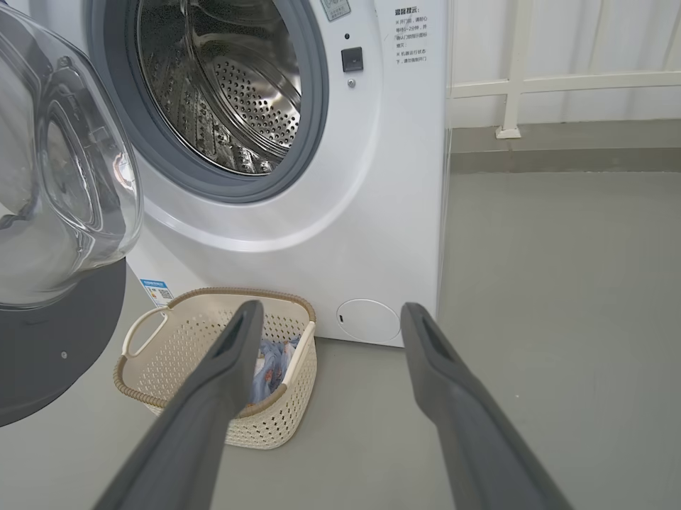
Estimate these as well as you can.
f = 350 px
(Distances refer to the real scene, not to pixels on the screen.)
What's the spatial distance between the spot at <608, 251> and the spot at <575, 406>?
15.7 inches
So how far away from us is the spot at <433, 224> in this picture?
16.6 inches
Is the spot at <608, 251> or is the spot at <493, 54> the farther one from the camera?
The spot at <493, 54>
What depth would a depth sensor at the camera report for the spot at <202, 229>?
21.9 inches
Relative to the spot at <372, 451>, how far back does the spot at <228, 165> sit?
3.5 inches
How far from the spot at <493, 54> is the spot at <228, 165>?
33.5 inches
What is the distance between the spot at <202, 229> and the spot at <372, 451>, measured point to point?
16.3 inches
